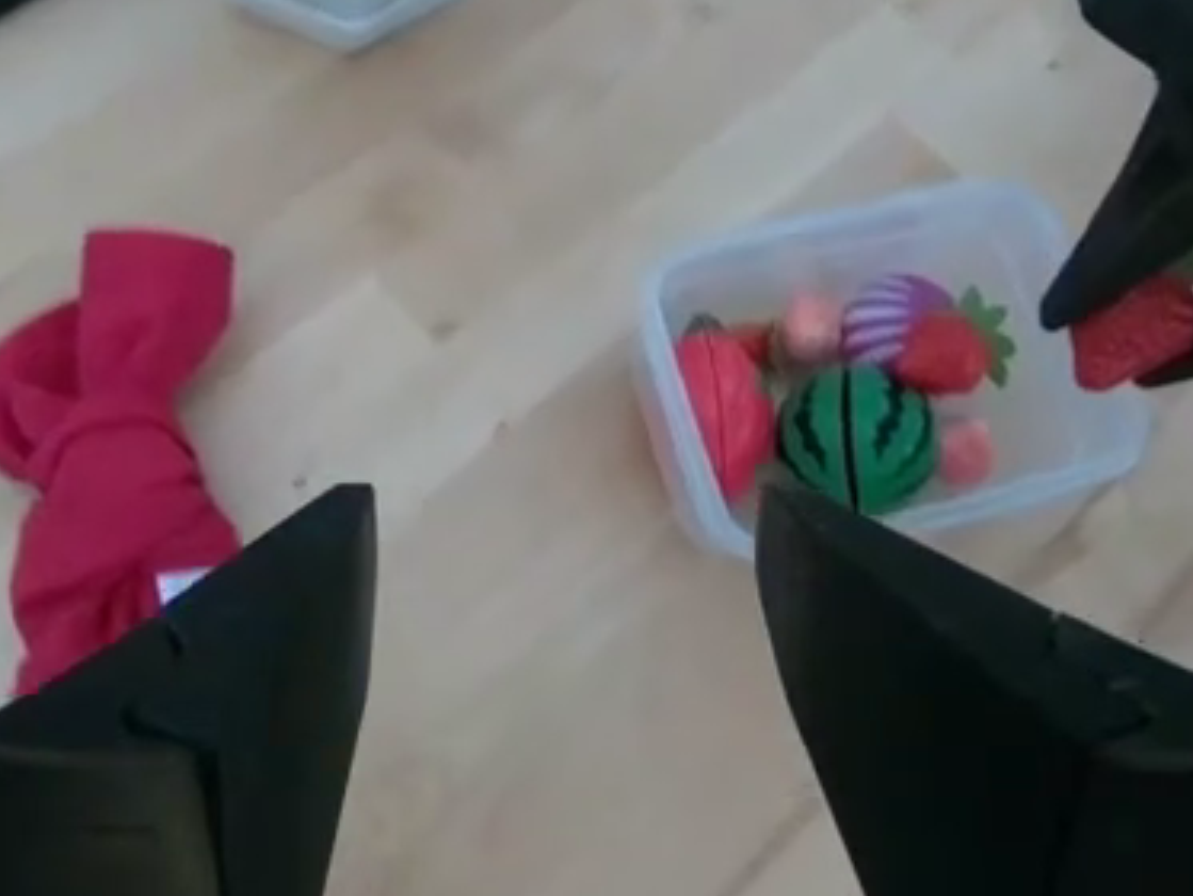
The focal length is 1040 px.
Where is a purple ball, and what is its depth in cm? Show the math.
Location: (903, 296)
Edge pixels: (843, 354), (927, 280)
Size in the image = √((927 − 843)² + (354 − 280)²) = 112 px
Real size ≈ 4.9 cm
Distance = focal length × real size ÷ size in the image = 1040 × 4.9 ÷ 112 = 45.5 cm
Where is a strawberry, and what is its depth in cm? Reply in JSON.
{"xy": [1146, 331], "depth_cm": 27.6}
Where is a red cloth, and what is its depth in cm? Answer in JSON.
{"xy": [65, 401], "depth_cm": 38.4}
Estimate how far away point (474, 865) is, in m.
0.385
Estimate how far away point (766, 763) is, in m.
0.405
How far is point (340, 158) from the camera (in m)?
0.474
